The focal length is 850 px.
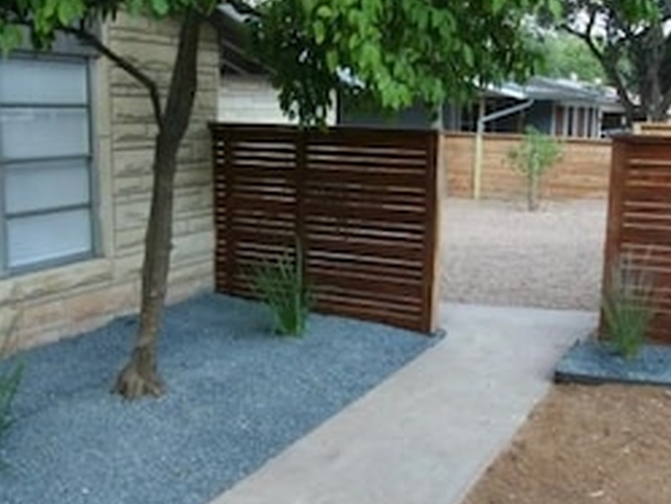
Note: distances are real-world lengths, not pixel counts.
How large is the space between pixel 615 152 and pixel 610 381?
5.12 feet

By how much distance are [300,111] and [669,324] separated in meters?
2.91

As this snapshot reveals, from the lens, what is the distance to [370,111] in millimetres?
4374

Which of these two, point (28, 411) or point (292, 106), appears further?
point (292, 106)

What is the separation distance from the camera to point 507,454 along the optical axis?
4.23m

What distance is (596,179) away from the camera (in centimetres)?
1663

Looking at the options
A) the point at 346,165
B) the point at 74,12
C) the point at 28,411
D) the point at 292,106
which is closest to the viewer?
the point at 74,12

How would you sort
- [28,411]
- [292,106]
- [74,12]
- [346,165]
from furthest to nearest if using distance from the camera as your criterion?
[346,165]
[292,106]
[28,411]
[74,12]

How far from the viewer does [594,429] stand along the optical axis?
4546mm

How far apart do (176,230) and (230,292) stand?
0.76m

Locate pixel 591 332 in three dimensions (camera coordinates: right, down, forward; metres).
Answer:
(1.98, 0.62, 6.41)

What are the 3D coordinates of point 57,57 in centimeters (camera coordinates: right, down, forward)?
(-178, -126, 573)

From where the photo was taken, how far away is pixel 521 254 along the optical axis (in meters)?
10.5

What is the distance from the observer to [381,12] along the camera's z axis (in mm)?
3313

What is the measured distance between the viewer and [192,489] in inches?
149

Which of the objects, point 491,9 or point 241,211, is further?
point 241,211

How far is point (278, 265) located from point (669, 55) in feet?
61.1

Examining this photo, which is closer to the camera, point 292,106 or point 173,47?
point 292,106

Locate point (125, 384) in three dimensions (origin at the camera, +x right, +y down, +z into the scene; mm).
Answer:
(-1129, 721, 4763)

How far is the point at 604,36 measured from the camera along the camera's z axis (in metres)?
21.7

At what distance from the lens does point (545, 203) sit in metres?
16.2

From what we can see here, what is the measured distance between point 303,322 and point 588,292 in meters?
3.45

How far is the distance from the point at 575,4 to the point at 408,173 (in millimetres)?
12951
